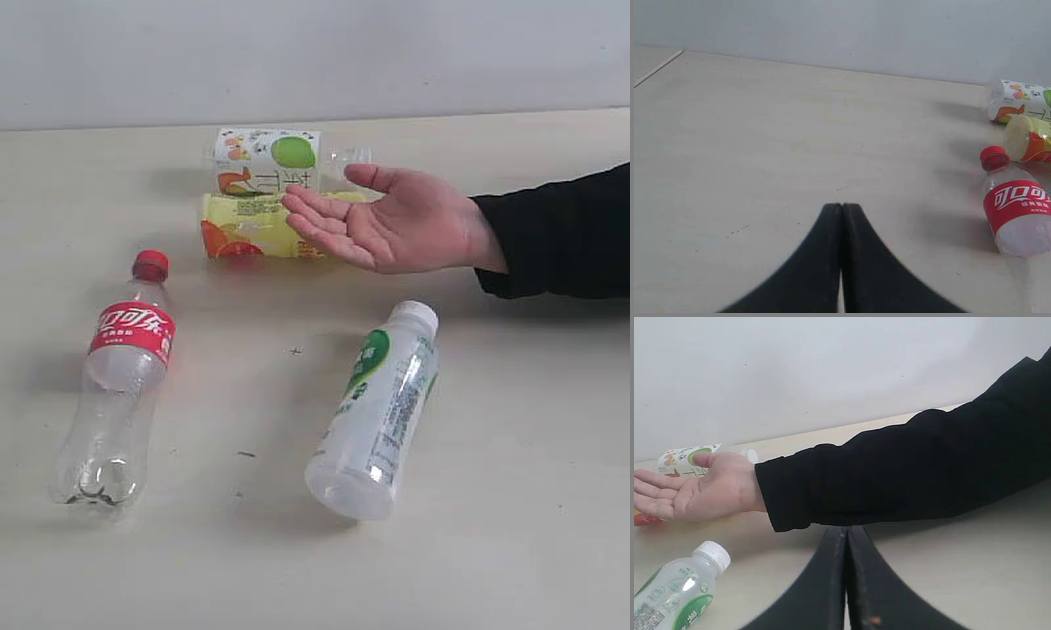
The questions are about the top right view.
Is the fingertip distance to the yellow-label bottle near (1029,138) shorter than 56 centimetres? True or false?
true
